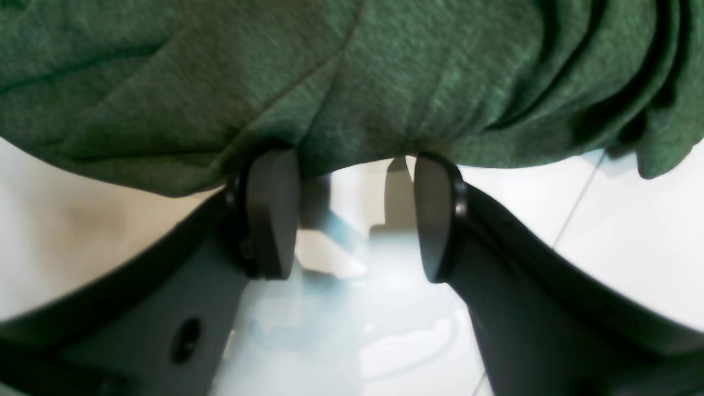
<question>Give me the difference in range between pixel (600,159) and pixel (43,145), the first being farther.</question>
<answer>~2.9 cm</answer>
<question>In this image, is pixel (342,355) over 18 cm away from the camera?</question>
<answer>No</answer>
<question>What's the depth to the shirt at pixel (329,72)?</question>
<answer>~9.1 cm</answer>
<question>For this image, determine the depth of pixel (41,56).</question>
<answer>~9.6 cm</answer>
